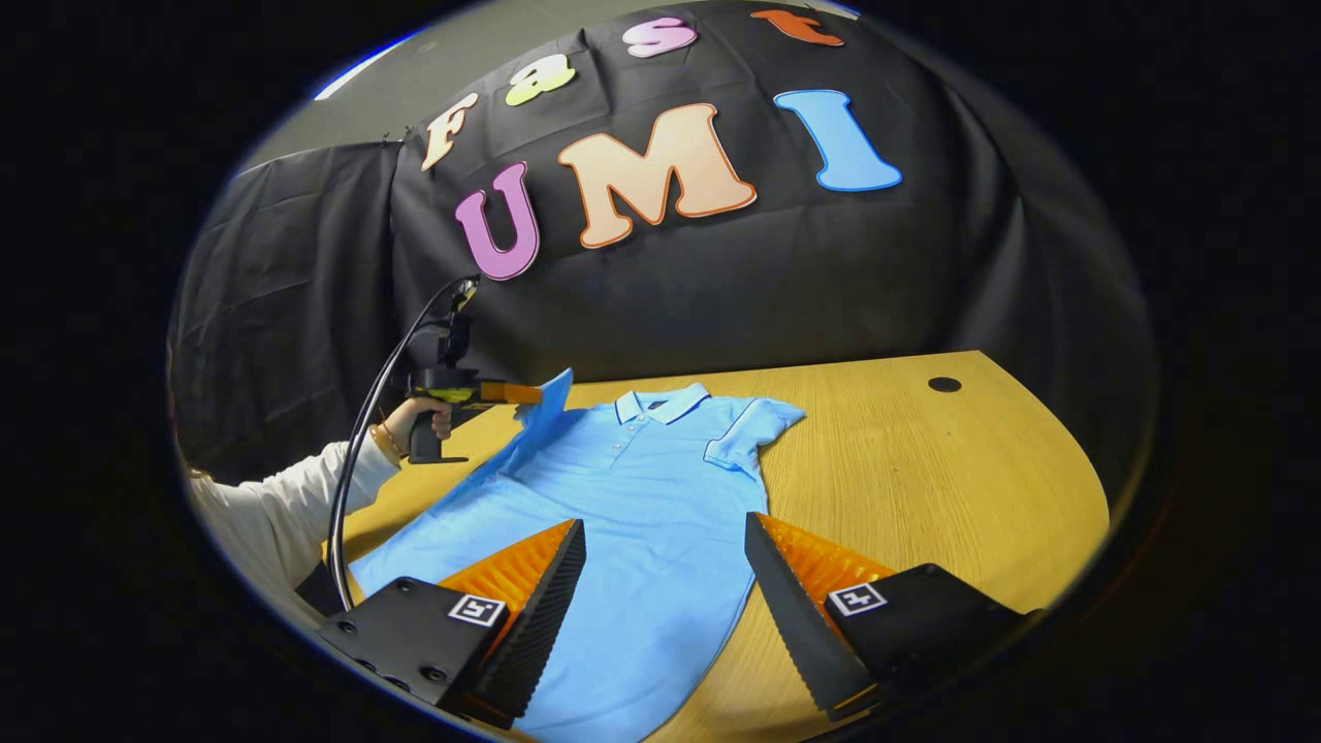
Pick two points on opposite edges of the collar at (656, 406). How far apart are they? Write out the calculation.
Real size ≈ 14.7 cm
Edge pixels: (616, 412), (700, 401)
Apparent size = sqrt((700 - 616)^2 + (412 - 401)^2) = 85 px
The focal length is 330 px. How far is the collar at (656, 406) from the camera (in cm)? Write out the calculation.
Depth = focal length * real size / apparent size = 330 * 14.7 / 85 = 57.1 cm
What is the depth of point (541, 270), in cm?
67.7
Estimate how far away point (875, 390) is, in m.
0.430
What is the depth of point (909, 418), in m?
0.332
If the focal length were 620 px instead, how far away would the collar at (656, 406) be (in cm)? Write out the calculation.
Depth = focal length * real size / apparent size = 620 * 14.7 / 85 = 107.2 cm
